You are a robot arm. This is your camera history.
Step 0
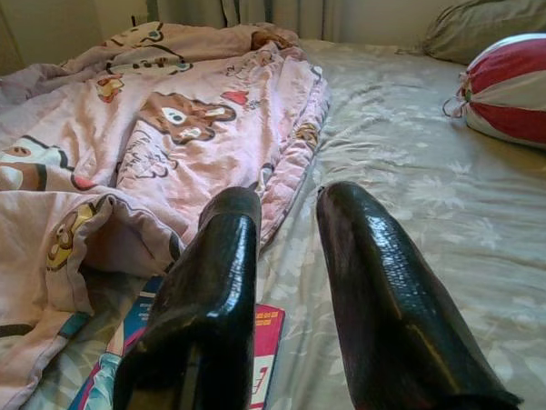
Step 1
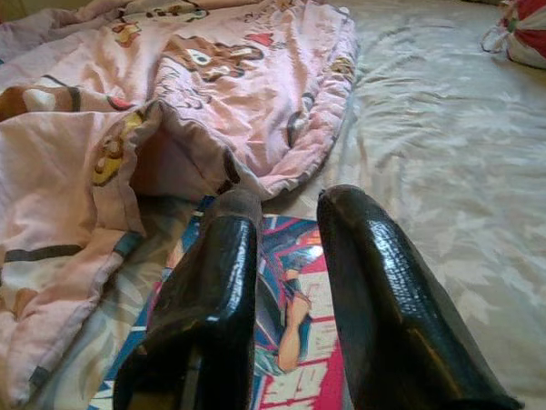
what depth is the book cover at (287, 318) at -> Somewhere near 25.8 cm.
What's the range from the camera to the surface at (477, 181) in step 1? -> The camera is 41.3 cm from the surface at (477, 181) in step 1.
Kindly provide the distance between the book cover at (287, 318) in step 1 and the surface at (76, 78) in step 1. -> ~54.1 cm
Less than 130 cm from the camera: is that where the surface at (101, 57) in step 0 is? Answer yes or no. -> yes
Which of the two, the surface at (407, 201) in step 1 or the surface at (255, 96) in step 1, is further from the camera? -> The surface at (255, 96) in step 1 is further.
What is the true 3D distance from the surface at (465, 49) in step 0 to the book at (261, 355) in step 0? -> It's about 116.3 cm.
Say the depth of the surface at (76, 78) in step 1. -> I'd estimate 58.3 cm.
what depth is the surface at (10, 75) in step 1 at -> It's 57.0 cm away.
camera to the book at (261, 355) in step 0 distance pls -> Its depth is about 32.2 cm.
